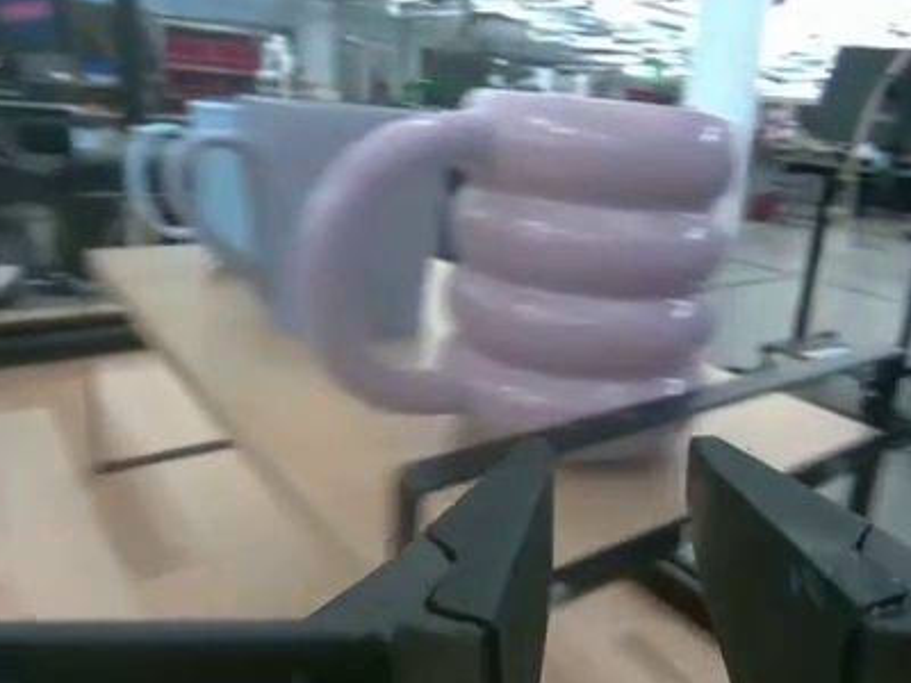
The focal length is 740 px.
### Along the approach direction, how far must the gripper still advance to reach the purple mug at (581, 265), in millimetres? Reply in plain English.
The along-axis distance from the fingertips to the purple mug at (581, 265) works out to 104 mm.

